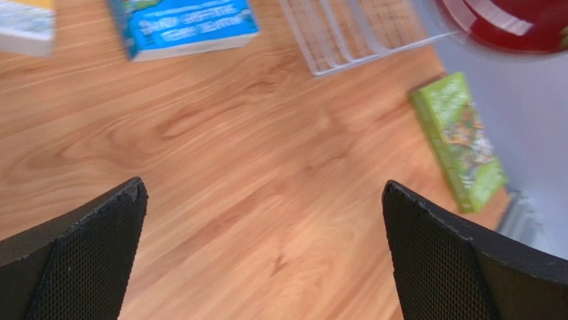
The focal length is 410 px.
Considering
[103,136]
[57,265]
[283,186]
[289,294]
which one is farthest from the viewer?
[283,186]

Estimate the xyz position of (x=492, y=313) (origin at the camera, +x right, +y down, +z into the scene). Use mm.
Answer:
(39, 29, 80)

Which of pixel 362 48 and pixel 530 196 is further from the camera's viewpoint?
pixel 530 196

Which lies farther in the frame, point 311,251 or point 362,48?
point 362,48

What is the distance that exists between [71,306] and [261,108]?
1.140ft

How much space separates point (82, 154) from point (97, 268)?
22.2 centimetres

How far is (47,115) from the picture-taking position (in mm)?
291

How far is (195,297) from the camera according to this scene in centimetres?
33.1

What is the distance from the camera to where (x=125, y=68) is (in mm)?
338

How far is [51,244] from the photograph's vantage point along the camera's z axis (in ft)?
0.28

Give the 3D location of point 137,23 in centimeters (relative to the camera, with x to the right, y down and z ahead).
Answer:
(-12.3, -11.4, 33.2)

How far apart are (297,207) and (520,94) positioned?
0.51 meters

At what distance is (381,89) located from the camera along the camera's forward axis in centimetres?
58.4

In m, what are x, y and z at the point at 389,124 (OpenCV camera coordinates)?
(0.144, -0.050, 0.572)

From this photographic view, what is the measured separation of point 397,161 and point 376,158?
0.153ft

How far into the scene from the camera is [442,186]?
618 millimetres

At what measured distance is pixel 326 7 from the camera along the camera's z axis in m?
0.55

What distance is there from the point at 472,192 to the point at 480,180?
3.7 cm

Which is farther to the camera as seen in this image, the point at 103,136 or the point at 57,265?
the point at 103,136

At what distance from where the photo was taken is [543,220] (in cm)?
78.3

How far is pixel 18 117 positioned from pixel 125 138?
76mm

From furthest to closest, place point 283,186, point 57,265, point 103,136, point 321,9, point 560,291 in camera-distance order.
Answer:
point 321,9 > point 283,186 > point 103,136 > point 57,265 > point 560,291

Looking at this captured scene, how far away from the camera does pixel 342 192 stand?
474mm
